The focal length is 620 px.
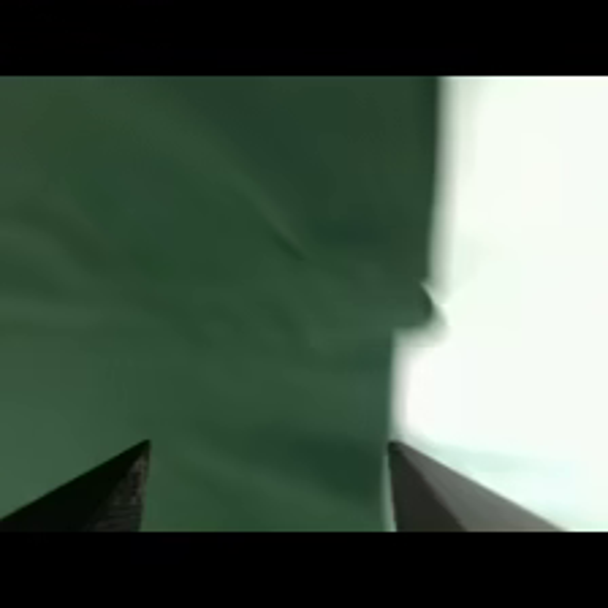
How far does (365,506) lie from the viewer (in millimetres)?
268

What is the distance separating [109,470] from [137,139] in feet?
0.390

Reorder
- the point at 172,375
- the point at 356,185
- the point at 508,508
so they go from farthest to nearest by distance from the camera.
the point at 172,375 → the point at 356,185 → the point at 508,508

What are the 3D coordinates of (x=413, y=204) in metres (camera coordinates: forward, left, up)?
(0.194, -0.047, 0.042)

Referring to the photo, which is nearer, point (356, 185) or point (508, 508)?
point (508, 508)

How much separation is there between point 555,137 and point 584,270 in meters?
0.041

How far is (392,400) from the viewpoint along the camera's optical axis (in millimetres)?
235

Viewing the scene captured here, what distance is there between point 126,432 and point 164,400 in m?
0.037

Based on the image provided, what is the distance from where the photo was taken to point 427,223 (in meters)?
0.196

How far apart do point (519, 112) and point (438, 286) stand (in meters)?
0.058

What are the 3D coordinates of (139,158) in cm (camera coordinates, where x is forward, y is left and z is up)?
(22.4, 4.5, 6.4)

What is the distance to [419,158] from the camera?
18.7 centimetres

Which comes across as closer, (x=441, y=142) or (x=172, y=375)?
(x=441, y=142)

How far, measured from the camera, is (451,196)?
0.619 ft

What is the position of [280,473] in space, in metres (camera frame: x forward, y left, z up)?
(0.278, -0.008, -0.061)

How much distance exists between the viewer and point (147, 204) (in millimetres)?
233

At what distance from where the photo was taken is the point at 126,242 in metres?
0.246

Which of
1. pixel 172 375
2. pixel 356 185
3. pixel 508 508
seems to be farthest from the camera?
pixel 172 375

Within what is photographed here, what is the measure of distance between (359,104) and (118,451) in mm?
210

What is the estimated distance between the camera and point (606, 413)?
205 mm

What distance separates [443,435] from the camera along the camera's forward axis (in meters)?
0.235

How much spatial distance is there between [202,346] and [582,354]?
140mm

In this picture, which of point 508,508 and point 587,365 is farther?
point 587,365
